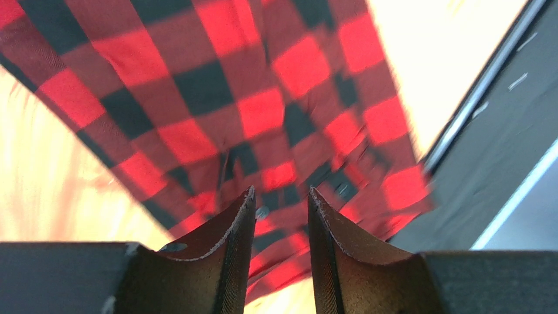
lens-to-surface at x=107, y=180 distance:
255 millimetres
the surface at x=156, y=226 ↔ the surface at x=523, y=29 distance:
400 millimetres
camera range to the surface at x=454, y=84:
274 millimetres
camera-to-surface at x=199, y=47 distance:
215 millimetres
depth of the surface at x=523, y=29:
263 millimetres
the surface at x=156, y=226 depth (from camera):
281 millimetres
